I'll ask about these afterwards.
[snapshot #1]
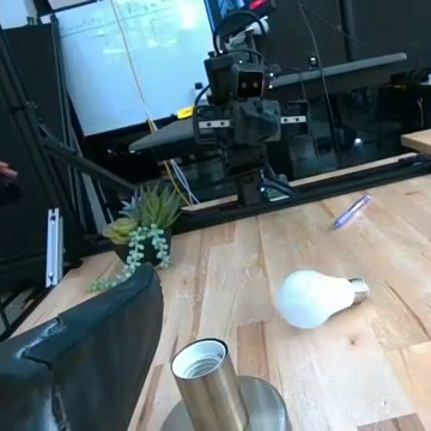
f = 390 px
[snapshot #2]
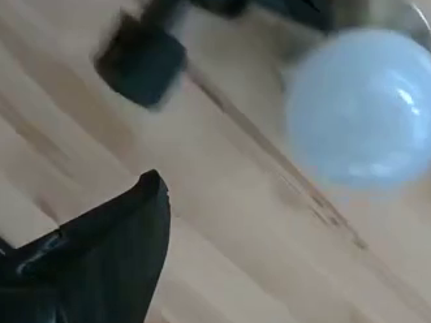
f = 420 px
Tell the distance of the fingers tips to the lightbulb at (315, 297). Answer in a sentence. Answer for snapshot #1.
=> From the fingertips, the distance to the lightbulb at (315, 297) comes to 28.1 cm.
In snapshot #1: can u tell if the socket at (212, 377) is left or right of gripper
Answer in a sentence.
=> To reach the socket at (212, 377), the hand has to go left.
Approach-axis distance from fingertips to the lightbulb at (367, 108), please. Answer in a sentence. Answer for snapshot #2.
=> Ignoring sideways offset, the lightbulb at (367, 108) is ahead of the fingertips along the approach axis by 4.5 cm.
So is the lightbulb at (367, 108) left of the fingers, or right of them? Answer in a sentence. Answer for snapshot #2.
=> For alignment with the lightbulb at (367, 108), the direction of travel is right.
